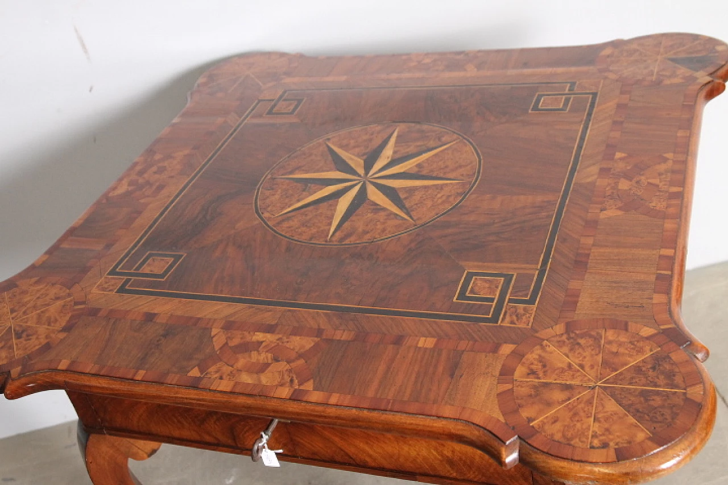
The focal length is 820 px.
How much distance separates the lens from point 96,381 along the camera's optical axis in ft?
3.80

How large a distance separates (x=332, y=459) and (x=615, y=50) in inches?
41.4

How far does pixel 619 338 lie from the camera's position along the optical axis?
1.04 metres

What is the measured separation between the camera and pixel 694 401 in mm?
940

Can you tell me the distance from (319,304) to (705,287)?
1.58m

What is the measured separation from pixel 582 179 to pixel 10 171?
1.40m

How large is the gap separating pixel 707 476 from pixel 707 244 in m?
0.75

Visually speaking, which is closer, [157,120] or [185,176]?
[185,176]

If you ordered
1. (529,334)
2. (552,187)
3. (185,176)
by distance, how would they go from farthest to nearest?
(185,176)
(552,187)
(529,334)

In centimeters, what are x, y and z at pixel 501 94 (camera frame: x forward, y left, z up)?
(167, -28, 30)

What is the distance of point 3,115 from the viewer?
6.39ft

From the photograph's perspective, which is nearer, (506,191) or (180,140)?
(506,191)

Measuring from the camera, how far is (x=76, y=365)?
1.18 metres

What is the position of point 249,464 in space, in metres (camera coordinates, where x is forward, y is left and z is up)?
(2.16, 0.30, -0.58)

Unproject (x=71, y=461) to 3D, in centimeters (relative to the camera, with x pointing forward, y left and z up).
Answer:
(228, 81, -61)

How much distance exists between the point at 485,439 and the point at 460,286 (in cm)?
29

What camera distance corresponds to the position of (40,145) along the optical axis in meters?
2.01

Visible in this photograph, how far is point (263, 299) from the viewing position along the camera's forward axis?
1251mm

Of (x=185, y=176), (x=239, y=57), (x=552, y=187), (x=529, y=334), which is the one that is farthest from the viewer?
(x=239, y=57)

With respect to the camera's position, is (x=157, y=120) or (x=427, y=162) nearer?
(x=427, y=162)

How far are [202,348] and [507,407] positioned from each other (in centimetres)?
45

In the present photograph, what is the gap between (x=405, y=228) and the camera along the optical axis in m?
1.35

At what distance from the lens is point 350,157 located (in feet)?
5.15
